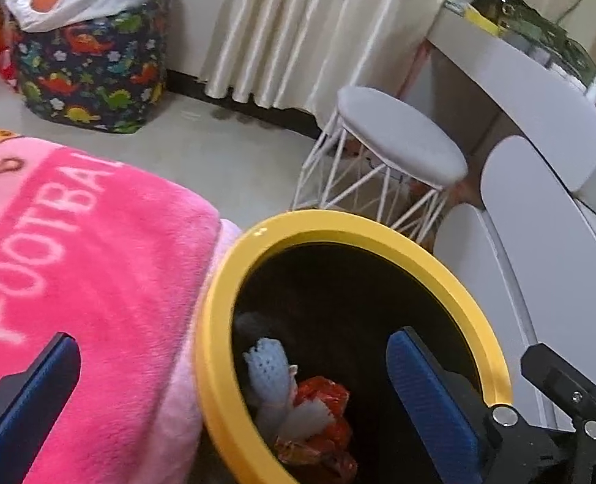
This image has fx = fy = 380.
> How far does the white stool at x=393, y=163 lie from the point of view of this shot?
726 mm
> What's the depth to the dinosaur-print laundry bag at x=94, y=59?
843 mm
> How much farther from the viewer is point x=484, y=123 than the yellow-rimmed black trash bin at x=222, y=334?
1130 mm
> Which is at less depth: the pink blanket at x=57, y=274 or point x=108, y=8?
the pink blanket at x=57, y=274
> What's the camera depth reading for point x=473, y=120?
1329 mm
